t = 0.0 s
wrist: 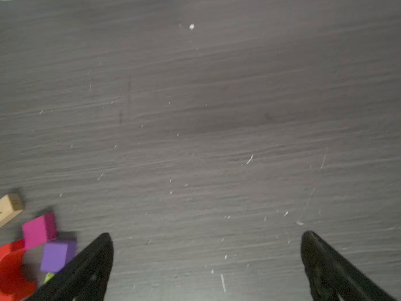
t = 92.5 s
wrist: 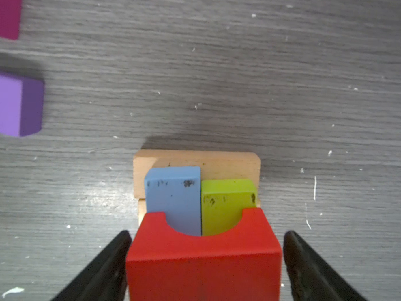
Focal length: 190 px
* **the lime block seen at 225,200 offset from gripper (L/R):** Right: 9 mm.
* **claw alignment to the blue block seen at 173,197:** Left: 17 mm / up: 13 mm.
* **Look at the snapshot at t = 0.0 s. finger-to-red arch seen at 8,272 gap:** 293 mm.
